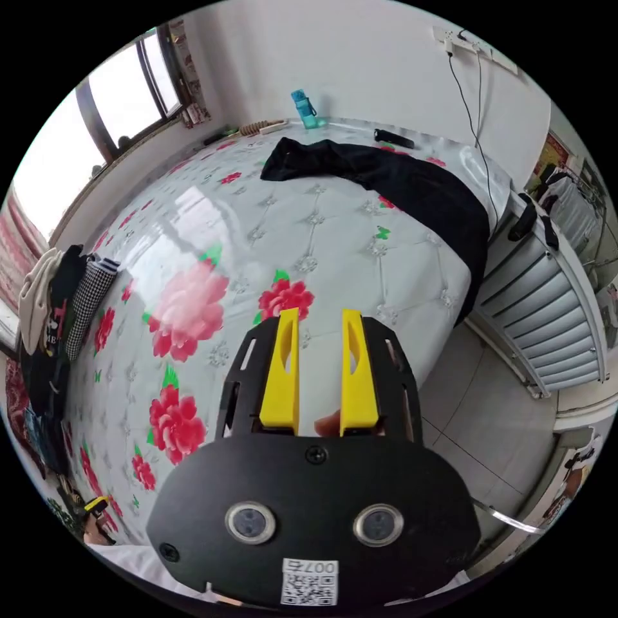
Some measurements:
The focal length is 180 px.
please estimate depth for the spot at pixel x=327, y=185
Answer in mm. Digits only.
356
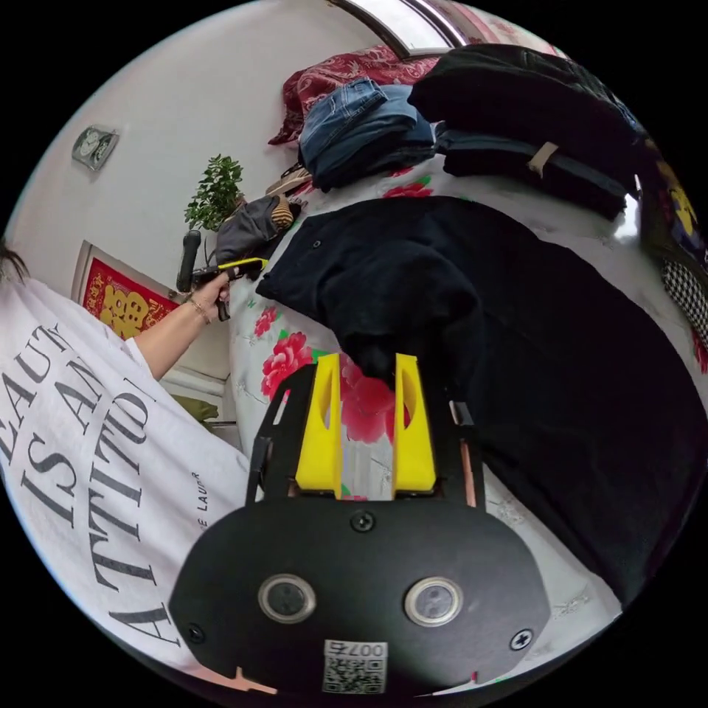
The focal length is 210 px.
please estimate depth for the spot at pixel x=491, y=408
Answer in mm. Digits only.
143
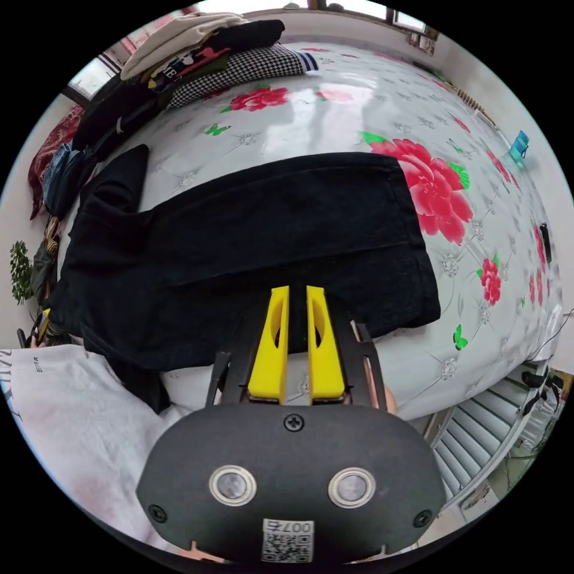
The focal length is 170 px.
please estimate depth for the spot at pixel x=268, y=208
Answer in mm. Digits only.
162
